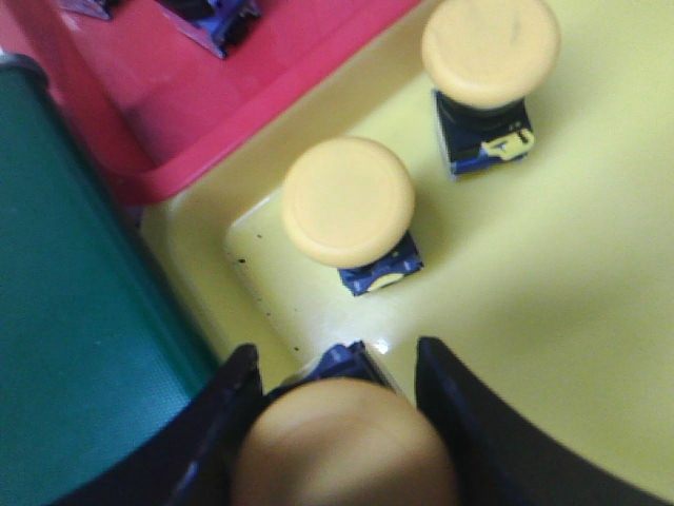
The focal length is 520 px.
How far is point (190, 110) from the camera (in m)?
0.25
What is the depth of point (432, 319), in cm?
20.9
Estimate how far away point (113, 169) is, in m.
0.21
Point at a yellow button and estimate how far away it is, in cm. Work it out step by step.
Pixel: (348, 206)
Edge pixels: (282, 202), (413, 202)
Size in pixels = 413 - 282 = 131 px
Physical size ≈ 3.7 cm
Depth = focal length * physical size / size in pixels = 520 * 3.7 / 131 = 14.7 cm
